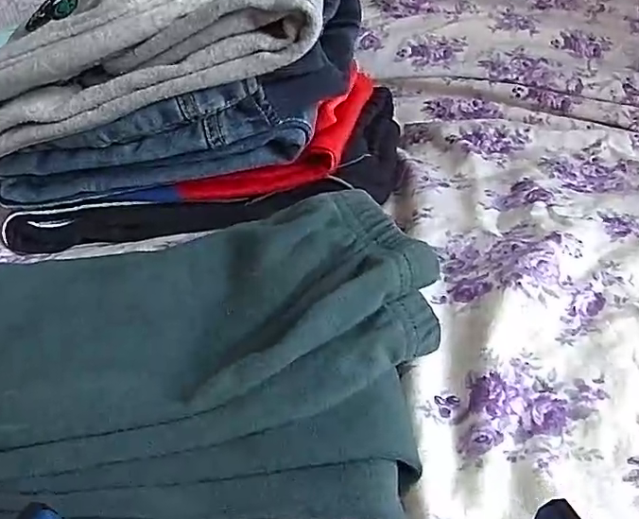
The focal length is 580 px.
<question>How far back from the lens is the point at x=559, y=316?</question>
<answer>Approx. 23.8 cm.</answer>
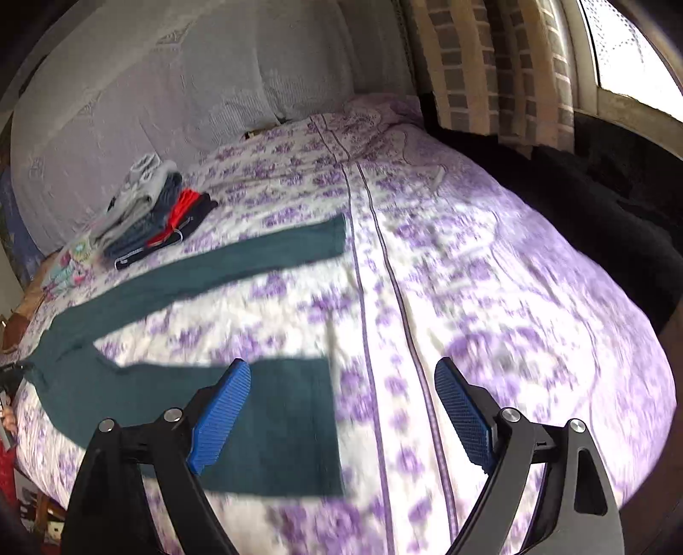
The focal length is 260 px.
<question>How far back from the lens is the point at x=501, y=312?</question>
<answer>Approx. 17.9 cm.</answer>
